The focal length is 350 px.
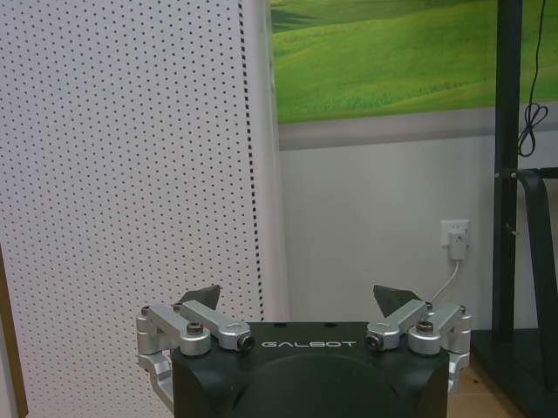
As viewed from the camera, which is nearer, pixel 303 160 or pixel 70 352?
pixel 70 352

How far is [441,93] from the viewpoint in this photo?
1.052 meters

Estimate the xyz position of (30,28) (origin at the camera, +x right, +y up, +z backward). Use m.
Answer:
(-0.455, 0.340, -0.622)

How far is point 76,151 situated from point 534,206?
1.011m

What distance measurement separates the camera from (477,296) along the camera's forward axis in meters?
1.127

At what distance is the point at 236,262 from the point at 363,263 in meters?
0.631

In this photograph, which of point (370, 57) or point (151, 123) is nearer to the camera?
point (151, 123)

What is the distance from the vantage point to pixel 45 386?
2.363 feet

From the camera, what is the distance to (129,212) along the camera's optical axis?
0.648 metres

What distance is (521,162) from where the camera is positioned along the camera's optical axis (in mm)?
1058

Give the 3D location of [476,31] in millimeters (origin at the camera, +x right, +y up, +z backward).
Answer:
(583, 546, -1017)

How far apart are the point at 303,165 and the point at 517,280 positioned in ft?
2.574

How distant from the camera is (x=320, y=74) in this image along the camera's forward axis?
1082 mm

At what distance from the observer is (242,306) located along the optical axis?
650 millimetres

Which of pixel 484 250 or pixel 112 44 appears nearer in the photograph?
pixel 112 44

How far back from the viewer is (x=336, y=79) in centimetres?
107.9

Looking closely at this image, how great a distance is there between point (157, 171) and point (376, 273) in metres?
0.804

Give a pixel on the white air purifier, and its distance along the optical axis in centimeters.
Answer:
(123, 174), 63.9 centimeters
